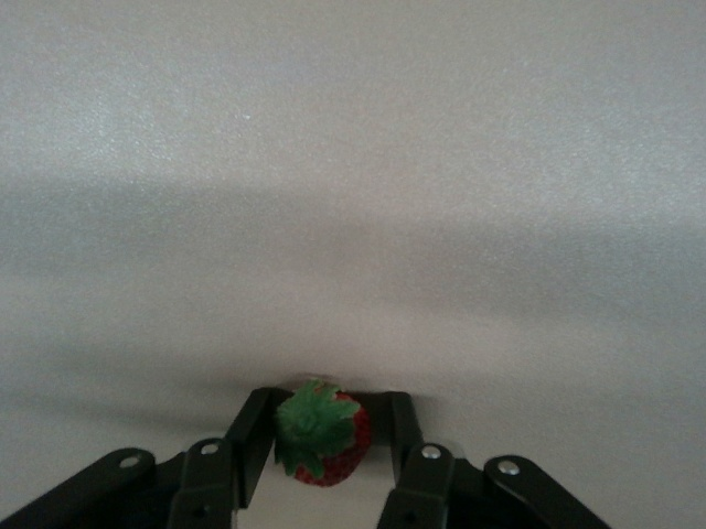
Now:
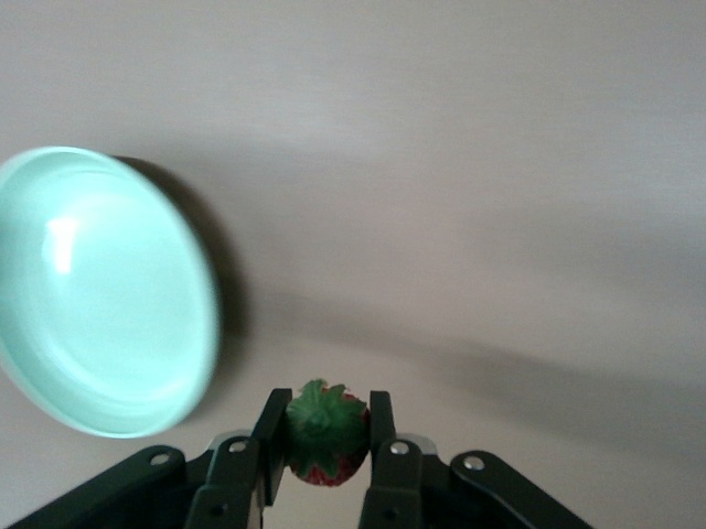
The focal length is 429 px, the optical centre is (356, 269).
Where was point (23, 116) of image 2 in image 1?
out of view
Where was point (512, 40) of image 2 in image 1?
out of view
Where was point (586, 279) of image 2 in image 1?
[113, 183]
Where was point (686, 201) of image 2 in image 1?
[209, 47]
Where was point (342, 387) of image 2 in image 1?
moved
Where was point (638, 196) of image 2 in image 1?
[148, 48]
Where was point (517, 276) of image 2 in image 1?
[22, 192]
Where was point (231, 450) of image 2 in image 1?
on the gripper
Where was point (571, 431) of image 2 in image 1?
[155, 419]
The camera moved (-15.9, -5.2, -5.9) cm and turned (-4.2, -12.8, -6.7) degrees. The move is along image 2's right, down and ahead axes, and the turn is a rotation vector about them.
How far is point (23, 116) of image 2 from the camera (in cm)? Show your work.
In image 1: out of view, so can't triangulate
Estimated depth ≈ 29.2 cm
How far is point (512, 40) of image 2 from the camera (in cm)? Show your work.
In image 1: out of view, so can't triangulate
Estimated depth ≈ 20.1 cm
